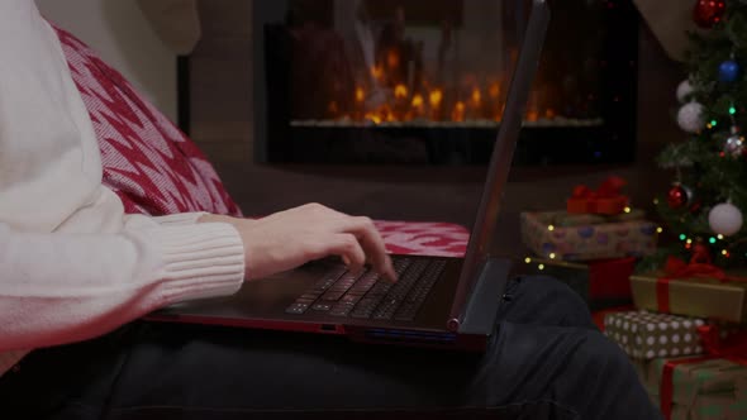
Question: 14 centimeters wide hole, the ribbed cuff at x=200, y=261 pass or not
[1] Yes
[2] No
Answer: [1] Yes

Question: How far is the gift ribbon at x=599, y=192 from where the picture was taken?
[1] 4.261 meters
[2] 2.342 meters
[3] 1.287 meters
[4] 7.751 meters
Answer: [2] 2.342 meters

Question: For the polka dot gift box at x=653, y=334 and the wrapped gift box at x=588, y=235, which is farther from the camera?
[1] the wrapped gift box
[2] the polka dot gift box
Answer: [1] the wrapped gift box

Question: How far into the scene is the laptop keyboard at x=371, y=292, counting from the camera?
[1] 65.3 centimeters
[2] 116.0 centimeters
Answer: [2] 116.0 centimeters

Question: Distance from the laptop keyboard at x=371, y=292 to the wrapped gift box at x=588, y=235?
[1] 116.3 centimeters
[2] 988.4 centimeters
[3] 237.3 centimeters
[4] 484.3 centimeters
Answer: [1] 116.3 centimeters

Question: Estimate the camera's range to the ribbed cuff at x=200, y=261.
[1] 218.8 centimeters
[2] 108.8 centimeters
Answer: [2] 108.8 centimeters

